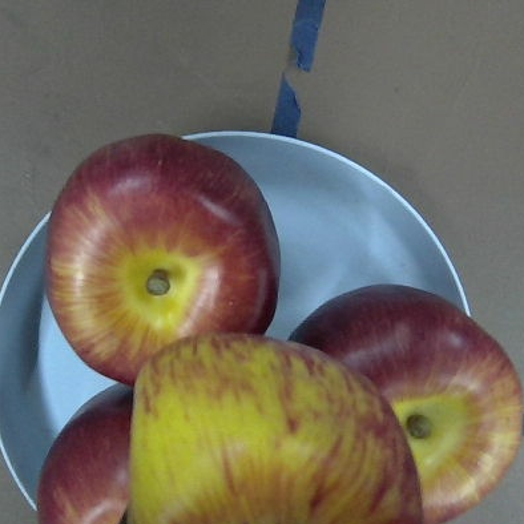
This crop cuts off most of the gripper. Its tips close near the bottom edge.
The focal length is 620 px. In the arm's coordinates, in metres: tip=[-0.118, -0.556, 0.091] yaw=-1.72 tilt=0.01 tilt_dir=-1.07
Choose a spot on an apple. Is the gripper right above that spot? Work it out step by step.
Apple: at (162, 244)
Spot straight below the gripper: (241, 403)
Offset right in the image ≈ -0.025 m
Offset up in the image ≈ 0.069 m
Image right, in the arm's axes = (cos(yaw), sin(yaw)) = (cos(-1.72), sin(-1.72)) = (-0.149, -0.989)
Image up, in the arm's axes = (-sin(yaw), cos(yaw)) = (0.989, -0.149)
Move = offset right × image right + offset up × image up = -0.025 × (-0.149, -0.989) + 0.069 × (0.989, -0.149) = (0.072, 0.014) m
Target = tip + move = (-0.118, -0.556) + (0.072, 0.014) = (-0.046, -0.542) m
Distance to move = √(0.072² + 0.014²) = 0.073 m
Lined up (within 0.02 m)? 0.073 ≥ 0.02, so no
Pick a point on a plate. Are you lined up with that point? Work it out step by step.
Plate: at (351, 234)
Spot straight below the gripper: (241, 403)
Offset right in the image ≈ 0.043 m
Offset up in the image ≈ 0.069 m
Image right, in the arm's axes = (cos(yaw), sin(yaw)) = (cos(-1.72), sin(-1.72)) = (-0.149, -0.989)
Image up, in the arm's axes = (-sin(yaw), cos(yaw)) = (0.989, -0.149)
Move = offset right × image right + offset up × image up = 0.043 × (-0.149, -0.989) + 0.069 × (0.989, -0.149) = (0.062, -0.053) m
Target = tip + move = (-0.118, -0.556) + (0.062, -0.053) = (-0.056, -0.609) m
Distance to move = √(0.062² + (-0.053)²) = 0.082 m
Lined up (within 0.02 m)? 0.082 ≥ 0.02, so no
